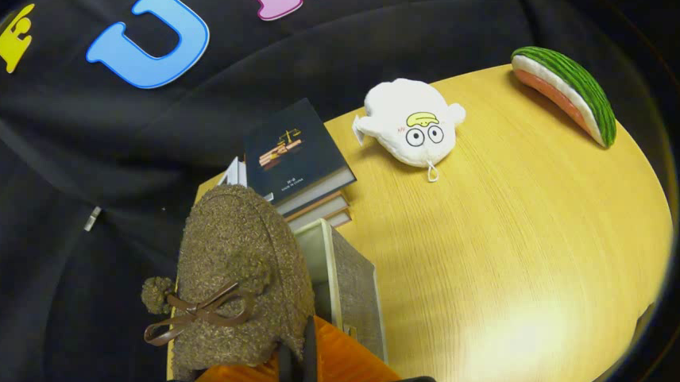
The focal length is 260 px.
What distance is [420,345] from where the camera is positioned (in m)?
0.273

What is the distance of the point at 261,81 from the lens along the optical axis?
0.627 m

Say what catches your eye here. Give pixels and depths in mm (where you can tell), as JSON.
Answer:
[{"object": "white plush toy", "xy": [411, 122], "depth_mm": 393}, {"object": "storage box", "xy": [353, 284]}, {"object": "brown fuzzy shoe", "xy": [242, 277], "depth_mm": 112}, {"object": "wooden table", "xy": [516, 254], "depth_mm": 290}, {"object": "watermelon-slice cushion", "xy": [567, 94]}]

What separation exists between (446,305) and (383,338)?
0.319ft

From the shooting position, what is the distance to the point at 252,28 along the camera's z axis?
50.3 cm

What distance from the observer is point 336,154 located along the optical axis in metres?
0.379

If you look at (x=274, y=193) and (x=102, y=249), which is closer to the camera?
(x=274, y=193)

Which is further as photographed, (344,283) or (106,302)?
(106,302)

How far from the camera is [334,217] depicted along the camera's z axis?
1.405 ft

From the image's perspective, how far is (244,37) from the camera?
1.701ft

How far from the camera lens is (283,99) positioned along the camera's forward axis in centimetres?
68.4

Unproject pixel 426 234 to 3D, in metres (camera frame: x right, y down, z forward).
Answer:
(0.133, 0.072, 0.374)

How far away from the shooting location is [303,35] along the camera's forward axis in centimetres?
54.8

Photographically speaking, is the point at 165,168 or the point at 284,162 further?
the point at 165,168

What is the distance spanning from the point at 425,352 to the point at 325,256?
0.221 m

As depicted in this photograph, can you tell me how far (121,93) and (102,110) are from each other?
0.096m

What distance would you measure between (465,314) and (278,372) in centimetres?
29.2

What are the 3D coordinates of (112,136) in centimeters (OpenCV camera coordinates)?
(-69.7, -22.5, 57.2)
